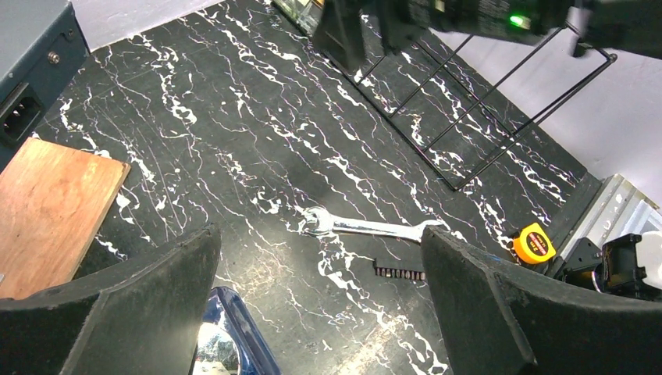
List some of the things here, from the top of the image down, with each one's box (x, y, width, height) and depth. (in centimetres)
- wooden board: [0, 138, 130, 161], 41.6 cm
- silver wrench: [303, 206, 139, 38], 48.9 cm
- yellow tape measure: [513, 223, 43, 41], 53.2 cm

